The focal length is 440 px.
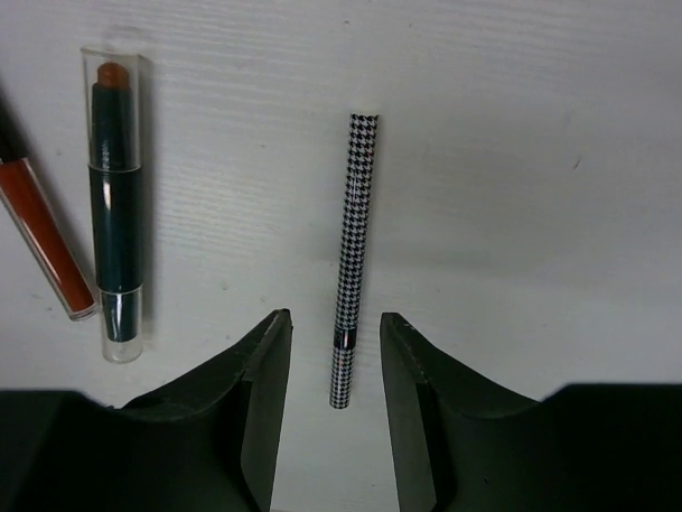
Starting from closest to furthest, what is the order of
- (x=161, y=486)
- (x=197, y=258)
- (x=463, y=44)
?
1. (x=161, y=486)
2. (x=463, y=44)
3. (x=197, y=258)

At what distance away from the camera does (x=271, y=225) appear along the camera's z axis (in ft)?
0.544

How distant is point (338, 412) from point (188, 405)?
0.149 meters

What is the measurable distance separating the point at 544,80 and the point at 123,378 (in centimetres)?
21.2

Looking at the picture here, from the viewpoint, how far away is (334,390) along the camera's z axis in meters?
0.198

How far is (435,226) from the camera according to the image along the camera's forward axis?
16.4 cm

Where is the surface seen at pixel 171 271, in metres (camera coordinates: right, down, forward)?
(-0.068, 0.006, 0.177)

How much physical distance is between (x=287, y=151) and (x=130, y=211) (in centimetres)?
5.9

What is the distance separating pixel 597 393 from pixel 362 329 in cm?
15.5

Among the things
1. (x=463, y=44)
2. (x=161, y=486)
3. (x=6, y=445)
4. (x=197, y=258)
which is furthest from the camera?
(x=197, y=258)

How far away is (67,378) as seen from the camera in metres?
0.206

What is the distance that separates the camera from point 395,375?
106 millimetres

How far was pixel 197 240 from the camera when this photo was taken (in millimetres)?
170

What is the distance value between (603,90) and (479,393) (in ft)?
0.379

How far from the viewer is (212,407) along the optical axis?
69mm

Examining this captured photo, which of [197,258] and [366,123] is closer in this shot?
[366,123]

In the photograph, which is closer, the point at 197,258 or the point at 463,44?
the point at 463,44

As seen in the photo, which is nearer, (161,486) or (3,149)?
(161,486)

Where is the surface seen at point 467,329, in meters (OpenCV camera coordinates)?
(0.053, 0.031, 0.185)

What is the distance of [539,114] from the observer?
14.4 cm

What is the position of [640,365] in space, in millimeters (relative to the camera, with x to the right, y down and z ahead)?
(130, 48, 191)

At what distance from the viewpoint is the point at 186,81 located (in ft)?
0.469

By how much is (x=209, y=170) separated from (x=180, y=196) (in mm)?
16
